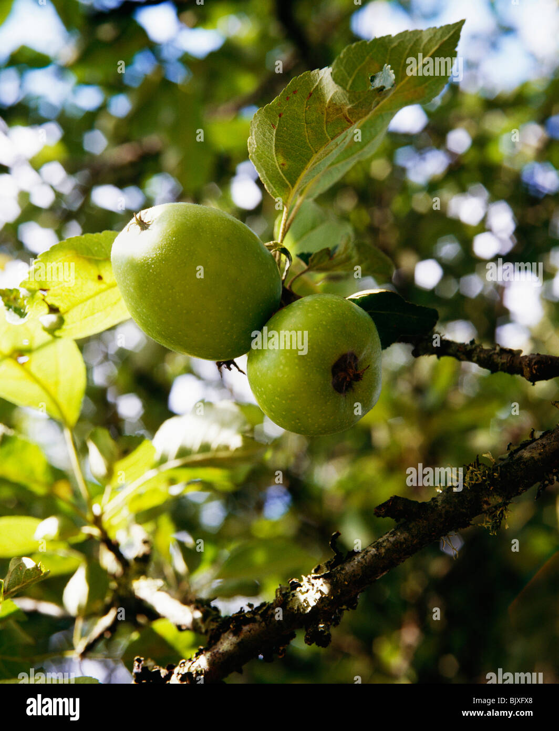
Depth to the green apple at (x=196, y=279), please. Measure in cm.
Estimated at 26.2 centimetres.
Depth to the green leaf at (x=340, y=110), please. Measure in cm.
Estimated at 27.3 centimetres.
Depth to pixel (x=56, y=360), please. Measure in cm.
Estimated at 35.6 centimetres.
Depth to pixel (x=363, y=337), please. Measure in cm.
Estimated at 27.0 centimetres.
Depth to pixel (x=149, y=292), please. Measure in cm.
Estimated at 26.3 centimetres.
Depth to pixel (x=18, y=293), please. Measure in cm.
Estimated at 29.7 centimetres.
how far away is pixel (x=363, y=337) from pixel (x=149, y=292)
Measure in cm.
Approximately 7.4 centimetres.
Next, the distance between pixel (x=56, y=360) and the green leaf at (x=340, y=110). Measure in cm.
I'd say 17.1 centimetres.
